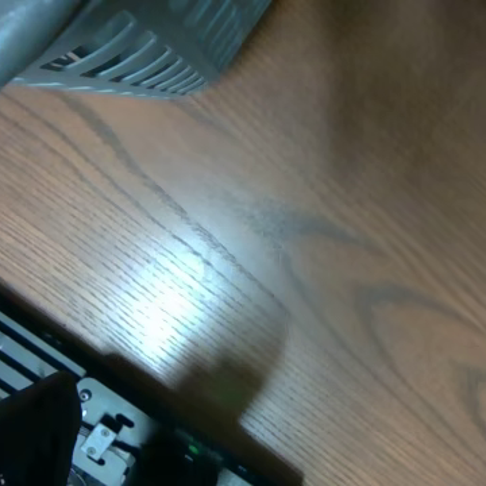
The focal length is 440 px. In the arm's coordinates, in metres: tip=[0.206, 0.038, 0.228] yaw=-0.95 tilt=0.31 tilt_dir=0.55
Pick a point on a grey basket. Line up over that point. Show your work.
Grey basket: pixel (142, 47)
Spot straight below the gripper: (280, 242)
Gap right in the picture ~ -0.047 m
Gap up in the picture ~ 0.089 m
Picture right, in the arm's axes = (cos(yaw), sin(yaw)) = (cos(-0.95), sin(-0.95)) = (0.582, -0.813)
Picture up, in the arm's axes = (-sin(yaw), cos(yaw)) = (0.813, 0.582)
Move = gap right * picture right + gap up * picture up = -0.047 * (0.582, -0.813) + 0.089 * (0.813, 0.582) = (0.045, 0.090) m
Goal = tip + move = (0.206, 0.038) + (0.045, 0.090) = (0.251, 0.128) m
Length of the move = sqrt(0.045**2 + 0.090**2) = 0.101 m
Already lined up (within 0.02 m)? 0.101 >= 0.02, so no
